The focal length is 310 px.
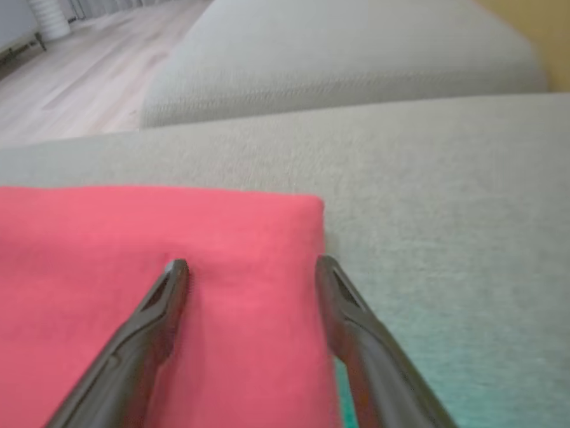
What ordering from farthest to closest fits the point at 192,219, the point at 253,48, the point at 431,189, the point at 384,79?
the point at 253,48, the point at 384,79, the point at 431,189, the point at 192,219

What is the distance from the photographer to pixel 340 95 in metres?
0.405

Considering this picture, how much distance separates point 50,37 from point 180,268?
334.8cm

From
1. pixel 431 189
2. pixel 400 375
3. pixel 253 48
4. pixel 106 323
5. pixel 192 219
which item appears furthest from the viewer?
pixel 253 48

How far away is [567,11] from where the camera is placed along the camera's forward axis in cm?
41.3

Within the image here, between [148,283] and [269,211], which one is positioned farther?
[269,211]

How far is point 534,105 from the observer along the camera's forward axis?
24.7 centimetres

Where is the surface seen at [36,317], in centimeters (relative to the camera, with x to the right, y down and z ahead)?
(-8.3, 3.4, 9.2)

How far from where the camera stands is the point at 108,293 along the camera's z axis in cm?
9.7

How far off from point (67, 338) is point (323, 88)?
388 mm

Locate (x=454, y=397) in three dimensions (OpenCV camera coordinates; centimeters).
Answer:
(5.3, 5.7, 9.8)

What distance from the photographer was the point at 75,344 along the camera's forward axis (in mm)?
87

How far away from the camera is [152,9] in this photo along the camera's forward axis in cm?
279.8

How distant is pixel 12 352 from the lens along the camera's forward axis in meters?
0.085

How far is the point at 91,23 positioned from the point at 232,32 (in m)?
3.265

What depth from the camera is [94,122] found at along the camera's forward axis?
120.8 cm

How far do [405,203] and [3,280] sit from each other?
17.8cm

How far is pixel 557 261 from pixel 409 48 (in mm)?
358

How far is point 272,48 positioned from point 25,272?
43.3 centimetres

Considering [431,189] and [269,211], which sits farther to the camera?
[431,189]

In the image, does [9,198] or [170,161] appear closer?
[9,198]

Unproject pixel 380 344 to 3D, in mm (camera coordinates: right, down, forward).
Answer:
(22, 30, 73)

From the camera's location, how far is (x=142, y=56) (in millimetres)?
1789
